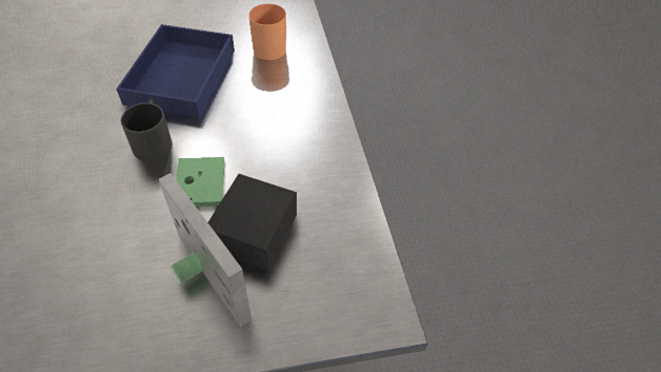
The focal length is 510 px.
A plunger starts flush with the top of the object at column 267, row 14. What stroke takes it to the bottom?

approx. 9.7 centimetres

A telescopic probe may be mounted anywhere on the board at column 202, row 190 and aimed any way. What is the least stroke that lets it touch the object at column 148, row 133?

approx. 3.6 centimetres

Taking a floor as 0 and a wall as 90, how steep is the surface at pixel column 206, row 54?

approx. 0°

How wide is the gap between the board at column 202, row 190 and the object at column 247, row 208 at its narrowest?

approx. 2.6 centimetres

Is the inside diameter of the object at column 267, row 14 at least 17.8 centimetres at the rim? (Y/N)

N

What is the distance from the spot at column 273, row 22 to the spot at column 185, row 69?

approx. 24.3 centimetres

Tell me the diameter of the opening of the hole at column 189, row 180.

approx. 2.0 centimetres

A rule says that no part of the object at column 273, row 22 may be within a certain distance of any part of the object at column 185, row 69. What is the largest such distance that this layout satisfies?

approx. 4.4 centimetres

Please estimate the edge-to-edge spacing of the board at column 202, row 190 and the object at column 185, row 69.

approx. 12.5 centimetres

